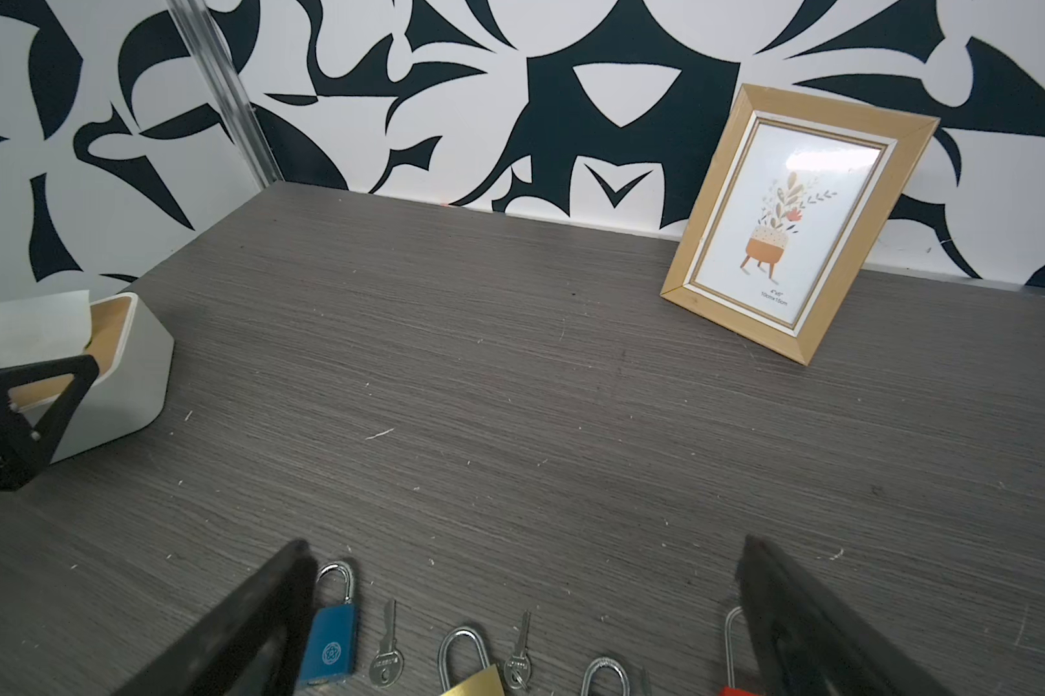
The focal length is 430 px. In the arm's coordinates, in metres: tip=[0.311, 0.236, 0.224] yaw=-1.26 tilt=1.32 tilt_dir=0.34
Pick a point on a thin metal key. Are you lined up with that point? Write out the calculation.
Thin metal key: at (388, 662)
Going straight down, the gripper lands: below the image
Error right in the image ~ -0.107 m
Error up in the image ~ 0.031 m
Image right, in the arm's axes = (cos(yaw), sin(yaw)) = (cos(-1.26), sin(-1.26)) = (0.306, -0.952)
Image up, in the arm's axes = (-sin(yaw), cos(yaw)) = (0.952, 0.306)
Move = error right * image right + error up * image up = -0.107 * (0.306, -0.952) + 0.031 * (0.952, 0.306) = (-0.003, 0.111) m
Target = tip + move = (0.311, 0.236) + (-0.003, 0.111) = (0.308, 0.347) m
Length of the move = sqrt((-0.003)**2 + 0.111**2) = 0.111 m
Lined up (within 0.02 m)? 0.111 >= 0.02, so no
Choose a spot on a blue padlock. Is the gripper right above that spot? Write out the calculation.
Blue padlock: at (328, 665)
Going straight down, the gripper lands: below the image
Error right in the image ~ -0.137 m
Error up in the image ~ 0.027 m
Image right, in the arm's axes = (cos(yaw), sin(yaw)) = (cos(-1.26), sin(-1.26)) = (0.306, -0.952)
Image up, in the arm's axes = (-sin(yaw), cos(yaw)) = (0.952, 0.306)
Move = error right * image right + error up * image up = -0.137 * (0.306, -0.952) + 0.027 * (0.952, 0.306) = (-0.016, 0.139) m
Target = tip + move = (0.311, 0.236) + (-0.016, 0.139) = (0.295, 0.375) m
Length of the move = sqrt((-0.016)**2 + 0.139**2) = 0.140 m
Lined up (within 0.02 m)? 0.140 >= 0.02, so no
